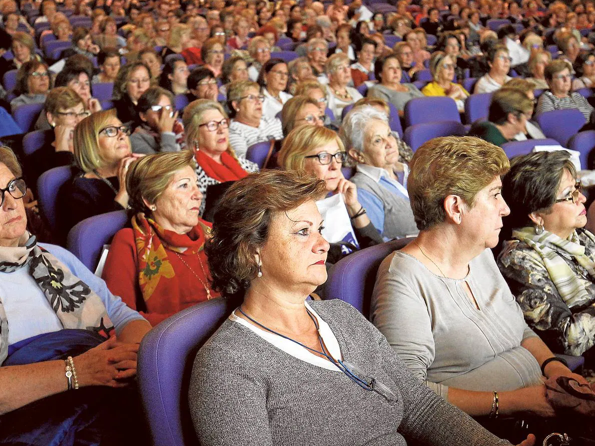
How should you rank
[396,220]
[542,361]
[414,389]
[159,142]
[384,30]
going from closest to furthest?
[414,389], [542,361], [396,220], [159,142], [384,30]

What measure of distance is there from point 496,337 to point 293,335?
617 mm

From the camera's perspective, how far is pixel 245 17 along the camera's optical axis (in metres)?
8.73

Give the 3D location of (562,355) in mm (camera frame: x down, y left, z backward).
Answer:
(368, -737, -1859)

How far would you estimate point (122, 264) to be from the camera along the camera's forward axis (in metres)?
2.11

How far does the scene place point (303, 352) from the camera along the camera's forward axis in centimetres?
138

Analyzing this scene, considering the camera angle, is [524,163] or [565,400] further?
[524,163]

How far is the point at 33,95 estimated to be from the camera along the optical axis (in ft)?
15.7

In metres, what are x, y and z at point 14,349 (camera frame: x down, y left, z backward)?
(0.32, 0.71, -1.68)

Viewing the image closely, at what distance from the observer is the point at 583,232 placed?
7.51 feet

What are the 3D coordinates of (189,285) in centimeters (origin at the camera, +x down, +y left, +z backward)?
(20, 35, -216)

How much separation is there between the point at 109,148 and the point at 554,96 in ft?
12.2

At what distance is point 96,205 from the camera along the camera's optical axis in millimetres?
2708

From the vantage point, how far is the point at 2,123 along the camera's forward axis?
169 inches

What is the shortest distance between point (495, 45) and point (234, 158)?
13.6 feet

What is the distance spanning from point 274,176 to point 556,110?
11.5 ft

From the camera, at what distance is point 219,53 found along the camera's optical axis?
20.1ft

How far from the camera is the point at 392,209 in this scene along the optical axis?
2.83m

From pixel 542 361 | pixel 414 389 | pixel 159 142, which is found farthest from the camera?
pixel 159 142

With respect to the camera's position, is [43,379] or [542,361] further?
[542,361]

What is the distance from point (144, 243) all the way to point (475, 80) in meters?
5.08

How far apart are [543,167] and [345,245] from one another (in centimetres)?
73
